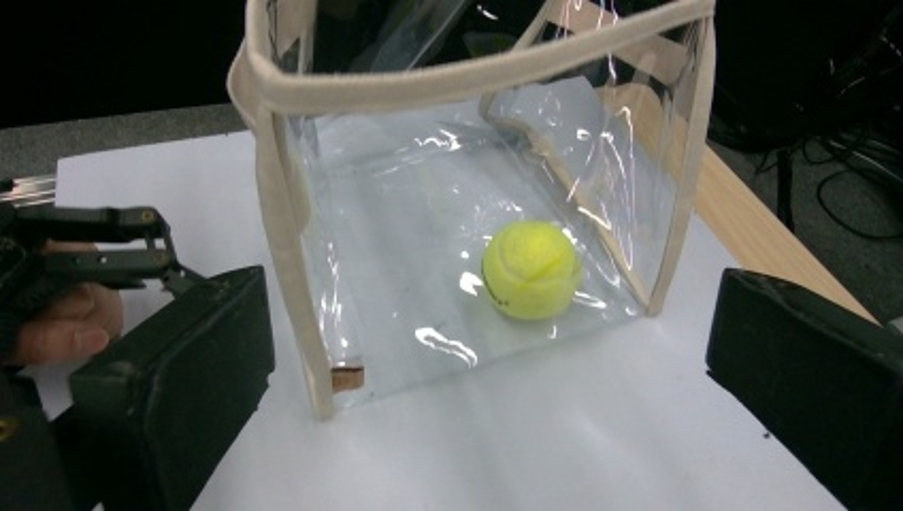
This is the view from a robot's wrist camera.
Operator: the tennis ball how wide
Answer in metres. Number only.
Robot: 0.063
